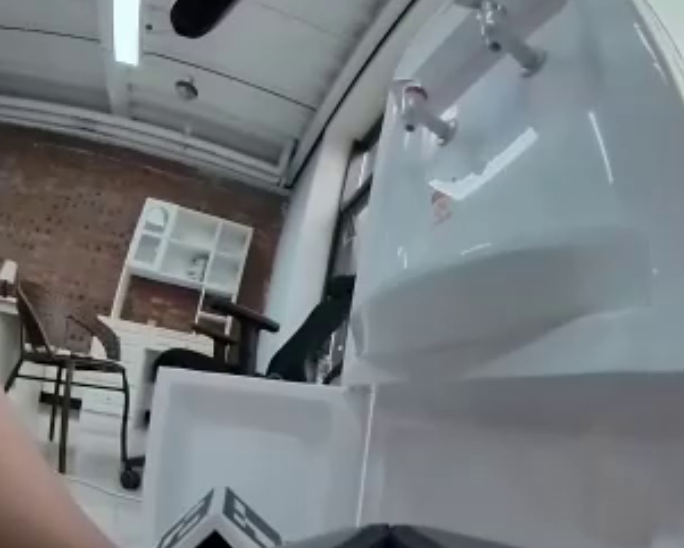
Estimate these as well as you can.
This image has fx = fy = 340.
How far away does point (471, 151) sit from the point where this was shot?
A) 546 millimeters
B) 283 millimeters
B)
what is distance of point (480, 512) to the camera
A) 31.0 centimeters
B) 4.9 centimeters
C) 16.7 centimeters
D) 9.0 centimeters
C)
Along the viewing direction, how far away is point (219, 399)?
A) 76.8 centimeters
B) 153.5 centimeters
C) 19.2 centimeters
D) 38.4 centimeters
D)
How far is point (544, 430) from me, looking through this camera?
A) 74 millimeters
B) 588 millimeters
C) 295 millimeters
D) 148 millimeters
D)
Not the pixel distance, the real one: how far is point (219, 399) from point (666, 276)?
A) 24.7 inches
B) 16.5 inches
B)
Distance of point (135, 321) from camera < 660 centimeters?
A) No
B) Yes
B)
